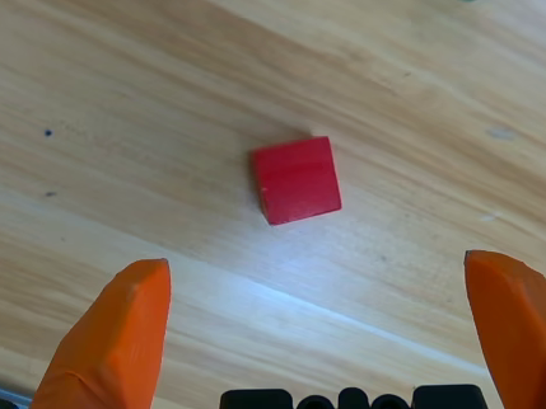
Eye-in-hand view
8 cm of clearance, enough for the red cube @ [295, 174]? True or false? True
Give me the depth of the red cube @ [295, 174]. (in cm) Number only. 26.2
